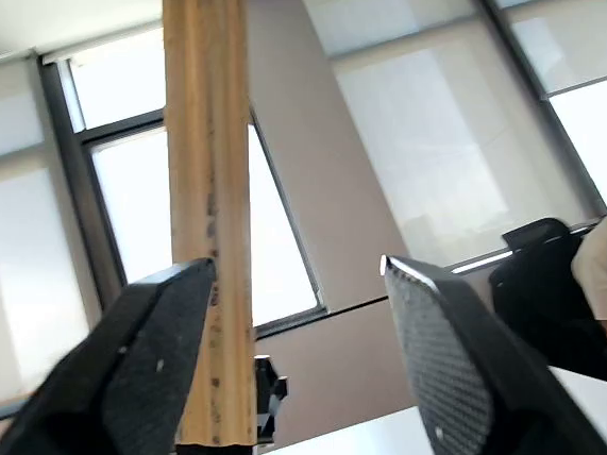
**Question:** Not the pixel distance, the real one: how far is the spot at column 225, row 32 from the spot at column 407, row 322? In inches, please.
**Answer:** 6 in

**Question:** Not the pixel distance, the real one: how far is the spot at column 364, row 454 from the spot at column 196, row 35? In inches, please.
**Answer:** 30 in

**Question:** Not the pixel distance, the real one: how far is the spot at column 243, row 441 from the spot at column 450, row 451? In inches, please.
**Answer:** 5 in

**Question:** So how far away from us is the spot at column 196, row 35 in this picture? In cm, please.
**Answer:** 15 cm

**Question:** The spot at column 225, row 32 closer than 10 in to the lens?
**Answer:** yes

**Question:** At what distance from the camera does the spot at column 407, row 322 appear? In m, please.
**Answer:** 0.08 m

